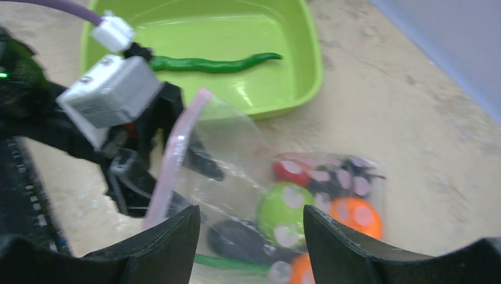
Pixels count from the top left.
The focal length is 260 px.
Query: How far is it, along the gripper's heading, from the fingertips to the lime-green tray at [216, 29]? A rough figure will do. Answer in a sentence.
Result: The approach-axis offset between the TCP and the lime-green tray at [216, 29] is 17 inches.
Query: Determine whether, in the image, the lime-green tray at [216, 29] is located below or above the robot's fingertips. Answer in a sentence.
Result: The lime-green tray at [216, 29] appears above the robot's fingertips in the image.
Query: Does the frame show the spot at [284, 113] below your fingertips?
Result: No.
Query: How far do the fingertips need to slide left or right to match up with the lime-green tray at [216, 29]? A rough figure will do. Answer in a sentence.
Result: The lateral shift required before the jaws line up with the lime-green tray at [216, 29] is 3 inches left.
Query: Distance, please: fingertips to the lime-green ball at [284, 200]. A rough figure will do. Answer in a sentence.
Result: The separation between the fingertips and the lime-green ball at [284, 200] measures 6 inches.
